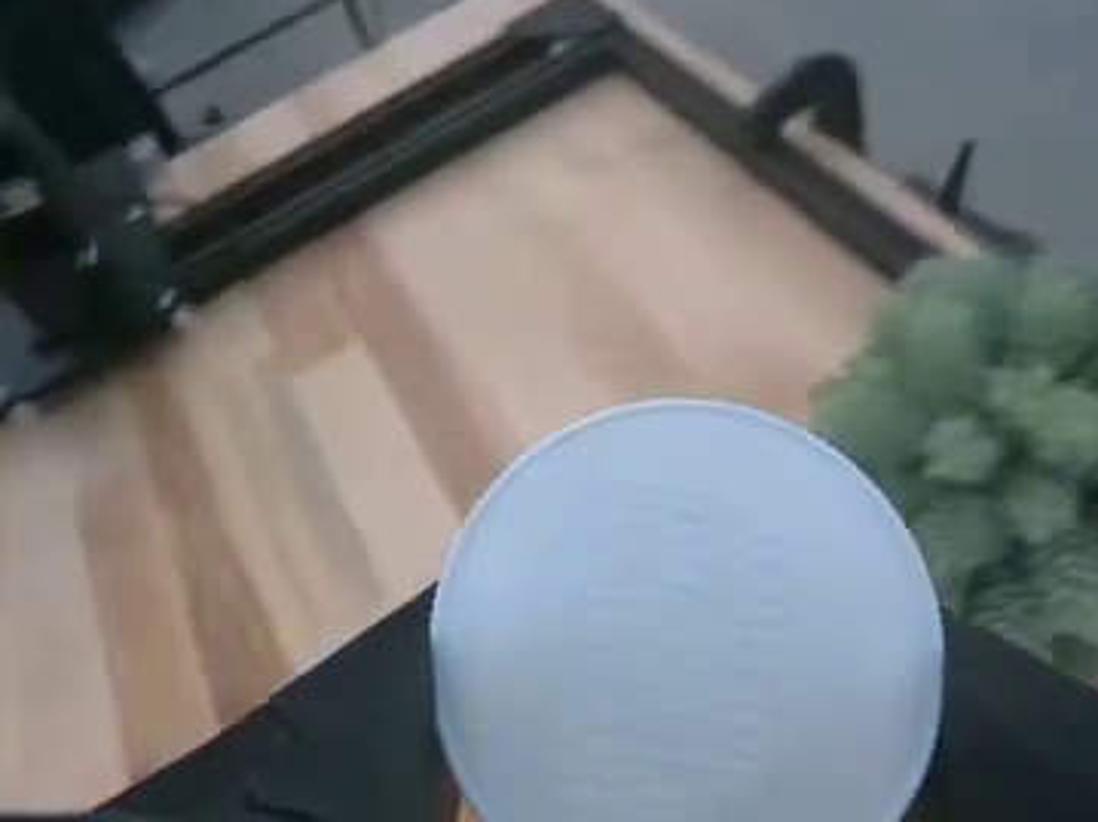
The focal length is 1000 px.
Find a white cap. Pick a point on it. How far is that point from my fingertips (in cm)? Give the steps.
Where the fingertips would meet: pixel (665, 618), depth ≈ 10.9 cm
White cap: pixel (689, 624), depth ≈ 8.4 cm
Forward = object depth − fingertip depth = 8.4 − 10.9 = -2.5 cm
Right of the fingertips ≈ 0.0 cm
Down from the fingertips ≈ -0.4 cm
Total distance = √(forward² + right² + down²) = √((-2.5)² + 0.0² + (-0.4)²) = 2.5 cm
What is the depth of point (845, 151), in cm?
50.9
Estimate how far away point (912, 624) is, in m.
0.084
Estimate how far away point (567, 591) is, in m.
0.085
